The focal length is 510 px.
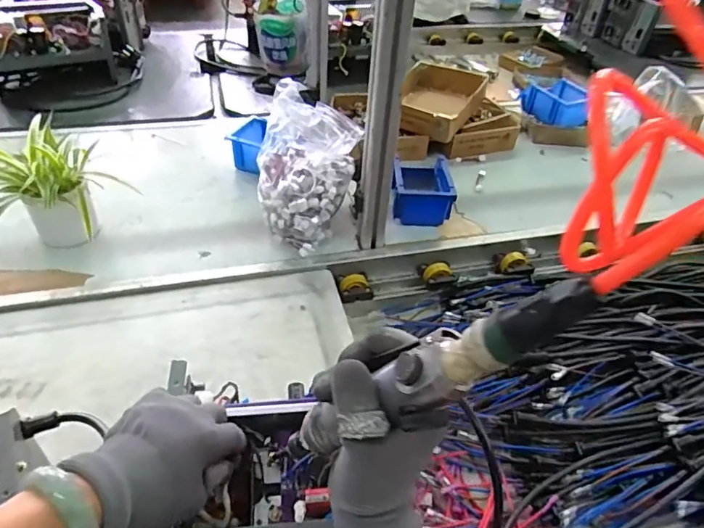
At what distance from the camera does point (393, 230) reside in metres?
0.88

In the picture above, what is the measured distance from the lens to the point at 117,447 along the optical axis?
0.37 meters

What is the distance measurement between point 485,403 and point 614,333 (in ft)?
0.84

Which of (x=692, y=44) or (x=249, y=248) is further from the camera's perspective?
(x=692, y=44)

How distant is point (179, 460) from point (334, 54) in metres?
1.18

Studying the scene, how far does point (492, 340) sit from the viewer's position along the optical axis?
0.856 feet

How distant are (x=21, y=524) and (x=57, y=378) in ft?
1.34

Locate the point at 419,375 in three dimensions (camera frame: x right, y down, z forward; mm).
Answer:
(39, 64, 295)

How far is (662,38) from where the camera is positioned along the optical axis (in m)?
1.69

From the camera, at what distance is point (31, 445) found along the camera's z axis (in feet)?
1.54

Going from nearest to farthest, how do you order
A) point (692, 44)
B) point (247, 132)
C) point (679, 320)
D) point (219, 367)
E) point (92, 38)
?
point (219, 367) → point (679, 320) → point (247, 132) → point (92, 38) → point (692, 44)

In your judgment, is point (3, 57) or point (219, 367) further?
point (3, 57)

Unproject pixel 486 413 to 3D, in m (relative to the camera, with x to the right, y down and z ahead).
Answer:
(0.188, 0.208, 0.711)

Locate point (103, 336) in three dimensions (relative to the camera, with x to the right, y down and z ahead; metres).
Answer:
(-0.346, 0.100, 0.709)

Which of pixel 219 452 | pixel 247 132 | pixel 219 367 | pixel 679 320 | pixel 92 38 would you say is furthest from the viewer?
pixel 92 38

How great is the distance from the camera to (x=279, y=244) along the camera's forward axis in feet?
2.82

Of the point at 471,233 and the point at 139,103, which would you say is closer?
the point at 471,233

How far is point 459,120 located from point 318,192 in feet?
1.36

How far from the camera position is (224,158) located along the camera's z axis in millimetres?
1079

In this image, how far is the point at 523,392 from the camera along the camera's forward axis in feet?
2.35

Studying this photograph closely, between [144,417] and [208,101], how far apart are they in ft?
3.42

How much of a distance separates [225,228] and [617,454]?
673mm

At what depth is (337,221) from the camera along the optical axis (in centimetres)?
89.0
